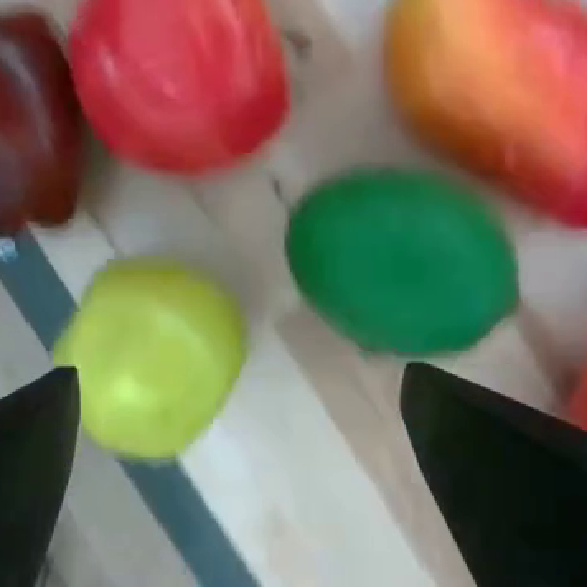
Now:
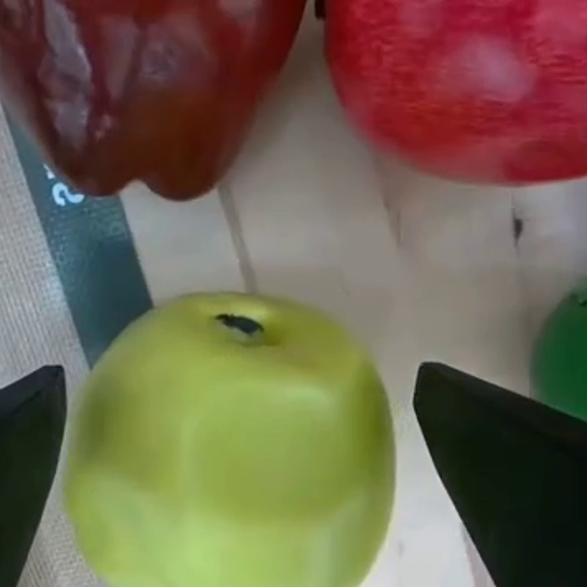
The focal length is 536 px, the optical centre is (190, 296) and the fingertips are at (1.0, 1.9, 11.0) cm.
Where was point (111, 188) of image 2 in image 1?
[15, 230]
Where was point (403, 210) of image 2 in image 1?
[204, 200]
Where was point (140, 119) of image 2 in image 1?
[15, 192]
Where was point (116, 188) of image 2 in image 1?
[18, 230]
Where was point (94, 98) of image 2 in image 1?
out of view
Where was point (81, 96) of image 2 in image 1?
out of view
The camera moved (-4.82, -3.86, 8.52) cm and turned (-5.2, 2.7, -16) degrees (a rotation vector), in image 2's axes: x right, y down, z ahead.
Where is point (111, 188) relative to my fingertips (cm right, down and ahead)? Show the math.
Same point in image 1: (15, 230)
Lens distortion: small
Without the rotation = (15, 230) rotated by (5.2, -2.7, 16) degrees = (16, 128)
Disparity in x = 16 - 111 = -95 px
Pixels from centre = 16 - 190 = -174 px
Depth = (focal length * move right - pixels from centre * move ahead) / disparity = (536 * (-4.82) - (-174) * 8.52) / (-95) = (-2583.52 - (-1482.48)) / (-95) = -1101.04 / (-95) = 11.6 cm
Right of the camera = (x - centre x) * depth / focal length = (111 - 190) * 11.6 / 536 = -1.7 cm
Down from the camera = (y - centre y) * depth / focal length = (188 - 296) * 11.6 / 536 = -2.3 cm
Offset = (right, down, depth) - fingertips = (-1.7, -2.3, 11.6) - (1.0, 1.9, 11.0) = (-2.7, -4.2, 0.6) cm
Between the fingers? no
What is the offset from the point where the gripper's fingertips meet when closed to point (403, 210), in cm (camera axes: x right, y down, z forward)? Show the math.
Same point in image 1: (204, 200)
Lens distortion: small
Without the rotation = (204, 200) rotated by (5.2, -2.7, 16) degrees = (212, 154)
Disparity in x = 212 - 403 = -191 px
Pixels from centre = 212 - 190 = 22 px
Depth = (focal length * move right - pixels from centre * move ahead) / disparity = (536 * (-4.82) - 22 * 8.52) / (-191) = (-2583.52 - 187.44) / (-191) = -2770.96 / (-191) = 14.5 cm
Right of the camera = (x - centre x) * depth / focal length = (403 - 190) * 14.5 / 536 = 5.8 cm
Down from the camera = (y - centre y) * depth / focal length = (210 - 296) * 14.5 / 536 = -2.3 cm
Offset = (right, down, depth) - fingertips = (5.8, -2.3, 14.5) - (1.0, 1.9, 11.0) = (4.8, -4.2, 3.5) cm
Between the fingers? no
